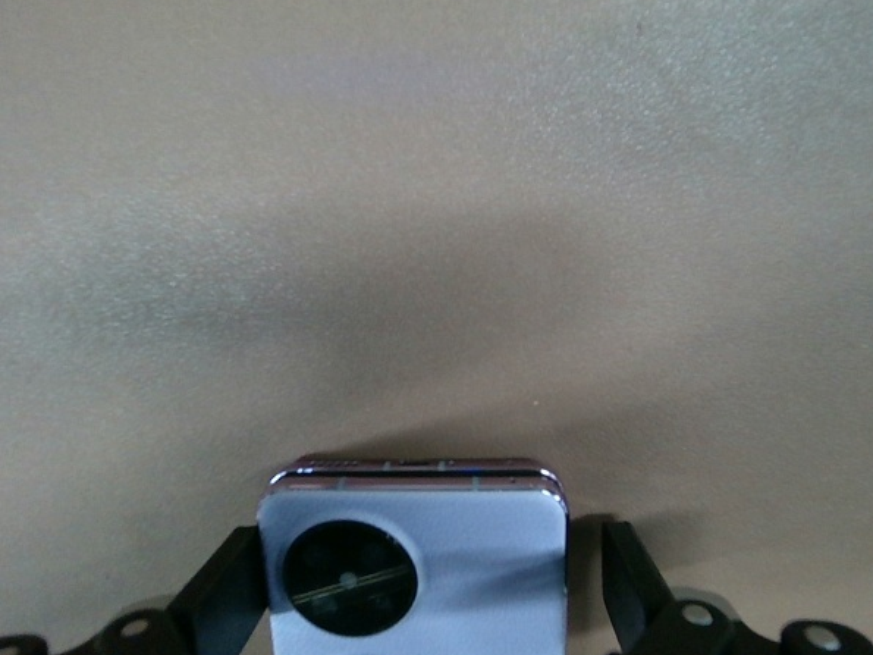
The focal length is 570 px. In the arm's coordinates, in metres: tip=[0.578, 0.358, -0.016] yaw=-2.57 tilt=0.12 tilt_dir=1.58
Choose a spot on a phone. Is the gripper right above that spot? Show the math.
Phone: at (413, 567)
Spot straight below the gripper: (435, 533)
Offset right in the image ~ -0.002 m
Offset up in the image ~ 0.011 m (measured in the arm's xy plane; from this camera angle, the point appears below the landing spot)
Image right, in the arm's axes = (cos(yaw), sin(yaw)) = (cos(-2.57), sin(-2.57)) = (-0.841, -0.541)
Image up, in the arm's axes = (-sin(yaw), cos(yaw)) = (0.541, -0.841)
Move = offset right * image right + offset up * image up = -0.002 * (-0.841, -0.541) + 0.011 * (0.541, -0.841) = (0.008, -0.008) m
Target = tip + move = (0.578, 0.358) + (0.008, -0.008) = (0.586, 0.350) m
Distance to move = sqrt(0.008**2 + (-0.008)**2) = 0.011 m
Lined up (within 0.02 m)? 0.011 < 0.02, so yes
